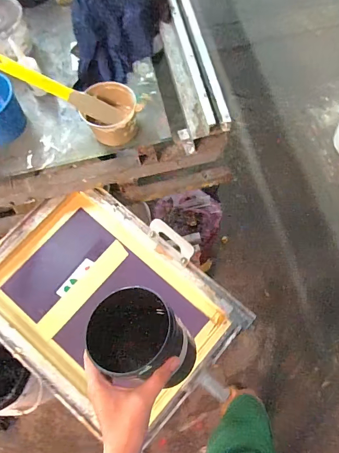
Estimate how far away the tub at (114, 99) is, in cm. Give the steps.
Edge pixels: (111, 82), (111, 147)
True span ≈ 13.4 cm
Apparent span = 147 - 82 = 65 px
Focal length ≈ 340 px
Depth = focal length · true span / apparent span = 340 · 13.4 / 65 = 70.1 cm
